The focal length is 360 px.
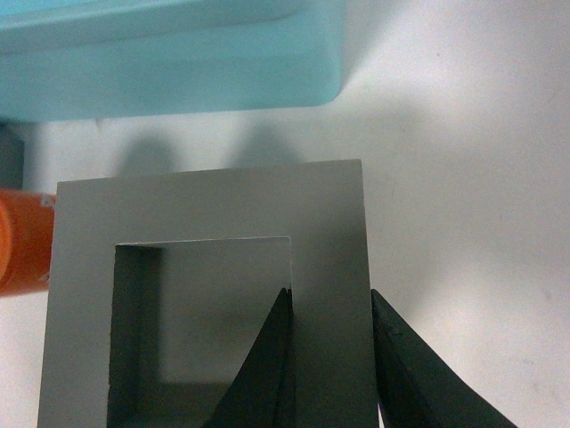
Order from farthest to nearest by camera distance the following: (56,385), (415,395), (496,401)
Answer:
(496,401), (56,385), (415,395)

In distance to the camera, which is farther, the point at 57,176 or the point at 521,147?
the point at 57,176

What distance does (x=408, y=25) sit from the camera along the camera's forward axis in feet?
0.593

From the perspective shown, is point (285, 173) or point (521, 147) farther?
point (521, 147)

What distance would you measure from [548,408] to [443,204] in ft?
0.326

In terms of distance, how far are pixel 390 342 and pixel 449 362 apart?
111 mm

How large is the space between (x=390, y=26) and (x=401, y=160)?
0.233 ft

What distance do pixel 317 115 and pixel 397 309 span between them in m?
0.108

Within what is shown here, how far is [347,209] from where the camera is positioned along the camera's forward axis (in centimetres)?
9.1

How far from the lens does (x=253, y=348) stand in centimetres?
7.6

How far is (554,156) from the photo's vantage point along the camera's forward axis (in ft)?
0.524

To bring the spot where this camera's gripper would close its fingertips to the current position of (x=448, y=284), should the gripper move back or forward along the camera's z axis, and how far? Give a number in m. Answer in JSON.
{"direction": "forward", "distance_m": 0.068}

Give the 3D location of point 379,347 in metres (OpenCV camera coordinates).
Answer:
(0.022, 0.030, 0.083)

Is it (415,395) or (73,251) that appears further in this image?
(73,251)

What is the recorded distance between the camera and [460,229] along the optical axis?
168 millimetres

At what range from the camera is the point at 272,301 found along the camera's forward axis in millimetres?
103

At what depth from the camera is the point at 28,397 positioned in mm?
230

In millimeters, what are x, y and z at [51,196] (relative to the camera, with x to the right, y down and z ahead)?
(-109, -10, 163)

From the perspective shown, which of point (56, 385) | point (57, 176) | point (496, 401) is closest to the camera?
point (56, 385)

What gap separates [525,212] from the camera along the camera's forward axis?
0.162 m

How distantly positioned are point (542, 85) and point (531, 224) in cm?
6.5

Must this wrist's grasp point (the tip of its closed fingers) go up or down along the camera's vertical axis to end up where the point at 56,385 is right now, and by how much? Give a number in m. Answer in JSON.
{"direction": "down", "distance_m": 0.022}

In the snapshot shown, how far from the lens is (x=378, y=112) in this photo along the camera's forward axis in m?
0.182

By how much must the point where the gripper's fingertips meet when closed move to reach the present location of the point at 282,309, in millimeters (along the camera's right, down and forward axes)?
(-9, 0, -12)

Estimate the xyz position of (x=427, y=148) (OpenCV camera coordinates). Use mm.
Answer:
(70, -34, 175)

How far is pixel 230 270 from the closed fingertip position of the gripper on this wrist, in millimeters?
26
